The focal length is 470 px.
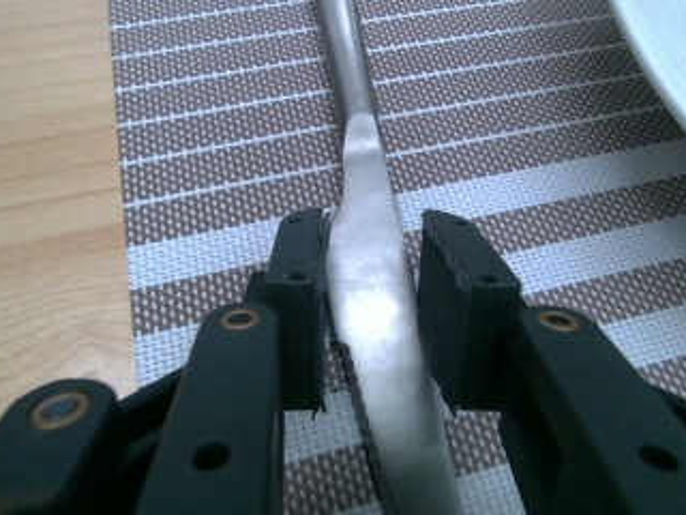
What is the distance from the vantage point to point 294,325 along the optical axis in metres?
0.08

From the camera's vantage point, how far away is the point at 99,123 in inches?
5.10

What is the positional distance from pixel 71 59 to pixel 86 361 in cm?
9.3

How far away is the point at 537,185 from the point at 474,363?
0.07m

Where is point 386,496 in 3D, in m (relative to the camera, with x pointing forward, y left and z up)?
(0.086, -0.008, -0.044)

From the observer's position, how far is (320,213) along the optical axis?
9.9 cm

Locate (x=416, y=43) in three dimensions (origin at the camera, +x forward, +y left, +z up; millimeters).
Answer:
(145, -23, 67)

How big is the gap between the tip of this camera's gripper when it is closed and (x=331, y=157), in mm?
31

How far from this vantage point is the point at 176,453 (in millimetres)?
50

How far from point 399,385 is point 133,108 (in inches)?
4.17

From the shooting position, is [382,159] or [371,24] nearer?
[382,159]

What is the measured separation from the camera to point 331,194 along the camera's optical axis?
0.12m

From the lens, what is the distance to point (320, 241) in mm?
92

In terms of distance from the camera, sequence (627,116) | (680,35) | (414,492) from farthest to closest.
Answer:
(627,116) → (680,35) → (414,492)

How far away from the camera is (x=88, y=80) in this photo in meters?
0.14

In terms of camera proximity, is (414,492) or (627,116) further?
(627,116)

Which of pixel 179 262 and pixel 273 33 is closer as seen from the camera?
pixel 179 262

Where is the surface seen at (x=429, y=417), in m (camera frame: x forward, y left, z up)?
(0.088, -0.016, -0.030)

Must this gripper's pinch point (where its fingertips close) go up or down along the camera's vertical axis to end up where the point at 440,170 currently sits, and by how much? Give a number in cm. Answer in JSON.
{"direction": "up", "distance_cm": 1.9}

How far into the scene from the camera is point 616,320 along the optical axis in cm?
11.2

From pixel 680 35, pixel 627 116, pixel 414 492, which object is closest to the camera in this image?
pixel 414 492

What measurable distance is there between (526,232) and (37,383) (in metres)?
0.12

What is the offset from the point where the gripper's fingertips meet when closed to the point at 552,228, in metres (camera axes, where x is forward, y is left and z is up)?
(0.014, -0.050, 0.003)

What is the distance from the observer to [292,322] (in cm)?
7.6

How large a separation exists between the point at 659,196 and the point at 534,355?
91 mm

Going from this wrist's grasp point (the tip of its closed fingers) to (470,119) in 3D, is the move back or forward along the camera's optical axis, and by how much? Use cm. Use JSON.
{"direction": "forward", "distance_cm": 2.7}

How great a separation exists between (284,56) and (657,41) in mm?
96
